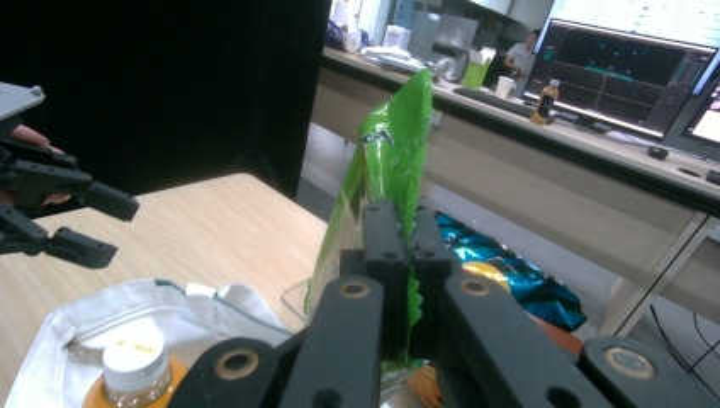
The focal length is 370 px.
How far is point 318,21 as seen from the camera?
133.0 cm

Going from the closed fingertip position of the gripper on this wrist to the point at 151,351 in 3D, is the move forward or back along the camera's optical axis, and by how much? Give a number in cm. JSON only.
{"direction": "forward", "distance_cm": 9.2}

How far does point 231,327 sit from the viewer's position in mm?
286

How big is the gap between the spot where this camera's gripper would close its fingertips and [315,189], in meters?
2.02

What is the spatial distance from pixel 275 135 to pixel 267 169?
162 millimetres

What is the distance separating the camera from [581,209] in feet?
4.63

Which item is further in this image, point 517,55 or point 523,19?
point 523,19

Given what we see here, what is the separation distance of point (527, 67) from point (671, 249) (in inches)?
37.81

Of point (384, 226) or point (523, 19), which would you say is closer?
point (384, 226)

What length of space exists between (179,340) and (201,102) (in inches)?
51.92

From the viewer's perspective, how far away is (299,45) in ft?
4.59

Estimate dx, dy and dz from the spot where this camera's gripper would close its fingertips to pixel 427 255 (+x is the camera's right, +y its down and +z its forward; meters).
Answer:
(0.006, 0.004, -0.032)

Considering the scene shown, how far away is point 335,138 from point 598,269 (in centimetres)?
196.8

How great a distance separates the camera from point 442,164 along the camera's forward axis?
169.9 centimetres

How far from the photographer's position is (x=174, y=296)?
1.004 feet

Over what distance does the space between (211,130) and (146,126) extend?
261mm

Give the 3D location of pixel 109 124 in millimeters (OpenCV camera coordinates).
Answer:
(-827, -264, 1214)

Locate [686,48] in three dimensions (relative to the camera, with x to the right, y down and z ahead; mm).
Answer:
(1214, -580, 1364)

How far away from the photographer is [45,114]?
3.467 ft

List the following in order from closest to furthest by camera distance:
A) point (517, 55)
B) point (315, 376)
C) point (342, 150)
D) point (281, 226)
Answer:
point (315, 376), point (281, 226), point (517, 55), point (342, 150)

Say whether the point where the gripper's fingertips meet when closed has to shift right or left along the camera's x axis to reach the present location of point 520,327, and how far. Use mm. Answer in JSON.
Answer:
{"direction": "right", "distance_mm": 17}

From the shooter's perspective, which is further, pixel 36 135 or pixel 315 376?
pixel 36 135

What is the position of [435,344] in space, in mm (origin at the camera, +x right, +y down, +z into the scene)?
(16, 30, 79)

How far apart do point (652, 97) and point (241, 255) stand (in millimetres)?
1700

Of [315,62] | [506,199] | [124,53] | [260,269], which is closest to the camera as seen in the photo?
[260,269]

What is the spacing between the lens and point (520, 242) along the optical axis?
2.13m

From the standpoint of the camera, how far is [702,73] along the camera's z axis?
1.36m
